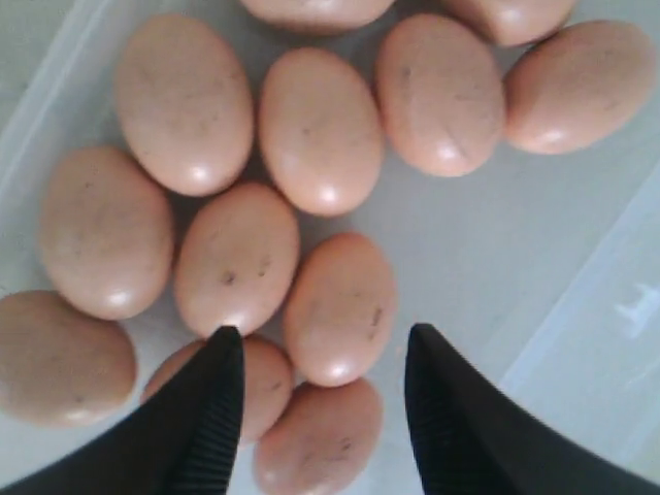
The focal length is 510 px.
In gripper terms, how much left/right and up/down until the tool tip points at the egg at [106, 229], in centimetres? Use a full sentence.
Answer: Aligning the claw with the egg at [106, 229] in the tool frame takes 6.7 centimetres left and 1.7 centimetres up.
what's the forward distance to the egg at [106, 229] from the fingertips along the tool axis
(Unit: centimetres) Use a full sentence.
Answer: The along-axis distance from the fingertips to the egg at [106, 229] works out to 4.5 centimetres.
